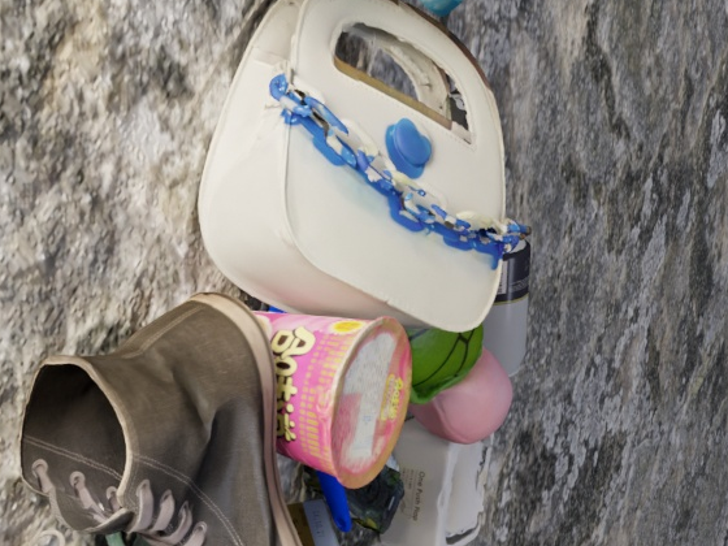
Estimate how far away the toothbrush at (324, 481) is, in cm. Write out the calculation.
Opposite edges: (266, 306), (336, 528)
Real size across the line of sight: about 15.4 cm
Size in the image = sqrt((336 - 266)^2 + (528 - 306)^2) = 233 px
Focal length: about 1190 px
Depth = focal length * real size / size in the image = 1190 * 15.4 / 233 = 78.7 cm
